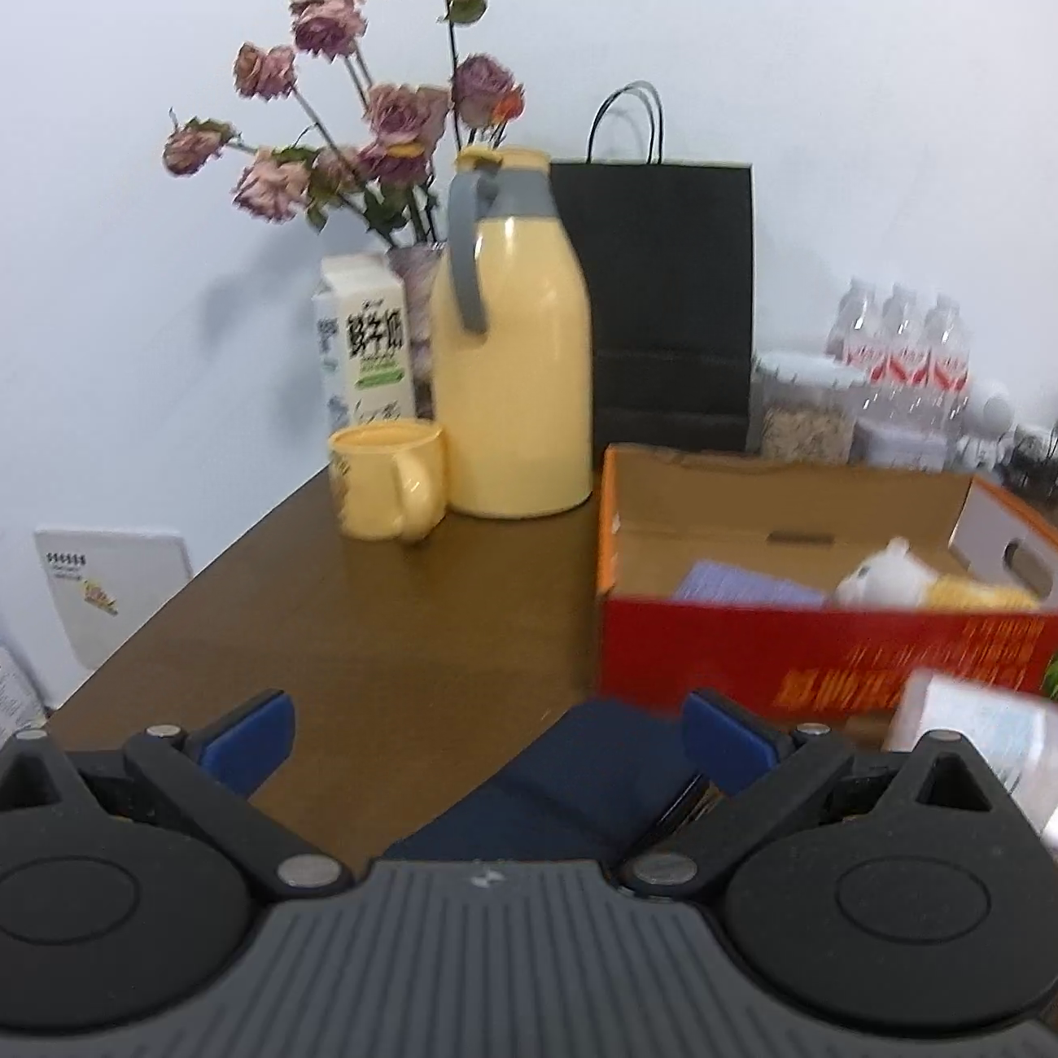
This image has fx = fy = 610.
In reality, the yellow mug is 93 millimetres wide.
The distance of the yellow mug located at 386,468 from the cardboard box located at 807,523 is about 335 millimetres.
